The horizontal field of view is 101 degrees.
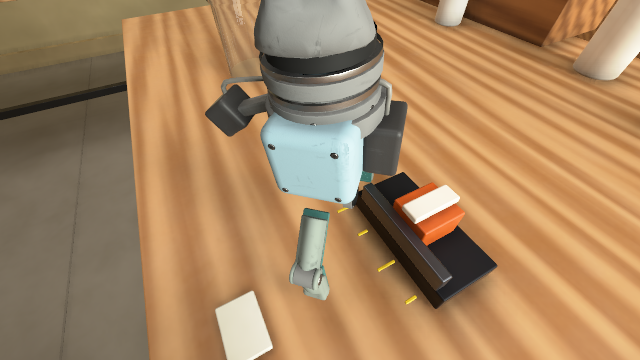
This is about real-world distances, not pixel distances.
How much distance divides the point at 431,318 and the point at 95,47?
3.499m

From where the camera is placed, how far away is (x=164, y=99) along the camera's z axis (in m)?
0.499

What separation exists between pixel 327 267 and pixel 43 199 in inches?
74.18

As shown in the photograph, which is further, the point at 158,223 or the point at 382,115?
the point at 158,223

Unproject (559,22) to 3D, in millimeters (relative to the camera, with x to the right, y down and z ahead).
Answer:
(530, -348, 588)

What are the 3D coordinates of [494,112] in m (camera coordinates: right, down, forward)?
(0.300, -0.116, 0.456)

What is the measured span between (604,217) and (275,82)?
41.6cm

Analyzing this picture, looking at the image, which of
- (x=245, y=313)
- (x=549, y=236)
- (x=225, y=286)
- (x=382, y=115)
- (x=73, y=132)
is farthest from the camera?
(x=73, y=132)

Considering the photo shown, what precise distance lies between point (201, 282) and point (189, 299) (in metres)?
0.018

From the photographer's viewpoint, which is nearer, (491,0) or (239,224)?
(239,224)

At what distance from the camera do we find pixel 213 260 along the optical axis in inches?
11.32

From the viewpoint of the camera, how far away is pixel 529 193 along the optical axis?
34.1cm

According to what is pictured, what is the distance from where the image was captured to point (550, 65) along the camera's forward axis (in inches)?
22.18

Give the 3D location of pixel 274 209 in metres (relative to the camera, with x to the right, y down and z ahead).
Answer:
(-0.057, 0.037, 0.330)

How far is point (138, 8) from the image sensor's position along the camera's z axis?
8.387 ft

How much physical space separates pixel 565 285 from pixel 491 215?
0.092 m

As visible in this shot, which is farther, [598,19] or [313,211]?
[598,19]

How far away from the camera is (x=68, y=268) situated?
3.845 ft

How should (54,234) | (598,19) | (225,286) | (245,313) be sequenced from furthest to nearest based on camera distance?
(54,234) > (598,19) > (225,286) > (245,313)

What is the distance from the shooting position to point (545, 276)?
271mm

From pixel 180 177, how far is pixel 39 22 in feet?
10.750

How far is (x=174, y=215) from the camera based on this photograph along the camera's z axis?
0.327 meters

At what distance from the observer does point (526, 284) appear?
266 mm
